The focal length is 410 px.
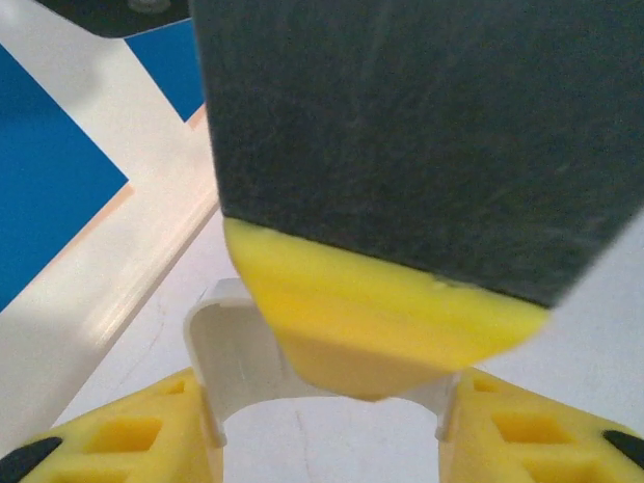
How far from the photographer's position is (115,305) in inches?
21.63

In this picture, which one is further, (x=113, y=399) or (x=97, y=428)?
(x=113, y=399)

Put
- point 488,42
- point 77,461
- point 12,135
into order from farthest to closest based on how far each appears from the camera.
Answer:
point 12,135 > point 77,461 > point 488,42

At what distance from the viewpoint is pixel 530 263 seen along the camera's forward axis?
44mm

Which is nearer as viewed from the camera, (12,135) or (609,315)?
(609,315)

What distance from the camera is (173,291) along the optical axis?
0.559 meters

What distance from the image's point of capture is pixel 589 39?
0.113 ft

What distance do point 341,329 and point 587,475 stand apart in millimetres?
42

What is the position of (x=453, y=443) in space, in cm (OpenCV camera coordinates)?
(2.3, 3.6, 7.2)

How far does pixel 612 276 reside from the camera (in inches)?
13.20

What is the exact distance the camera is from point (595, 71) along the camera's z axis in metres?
0.035

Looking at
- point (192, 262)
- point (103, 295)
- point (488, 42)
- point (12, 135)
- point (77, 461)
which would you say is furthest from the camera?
point (192, 262)

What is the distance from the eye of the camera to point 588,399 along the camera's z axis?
287mm

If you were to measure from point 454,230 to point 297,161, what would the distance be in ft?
0.062

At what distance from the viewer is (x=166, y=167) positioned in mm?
594

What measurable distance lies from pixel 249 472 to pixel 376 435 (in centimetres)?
11.6

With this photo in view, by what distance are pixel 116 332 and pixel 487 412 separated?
22.60 inches

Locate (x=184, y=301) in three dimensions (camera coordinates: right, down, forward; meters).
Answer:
(-0.181, 0.079, 0.536)

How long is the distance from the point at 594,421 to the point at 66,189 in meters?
0.557

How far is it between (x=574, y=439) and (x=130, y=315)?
0.588m

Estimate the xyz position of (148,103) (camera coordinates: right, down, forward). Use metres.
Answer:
(-0.240, -0.190, 0.560)

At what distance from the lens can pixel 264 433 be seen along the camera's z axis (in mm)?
369
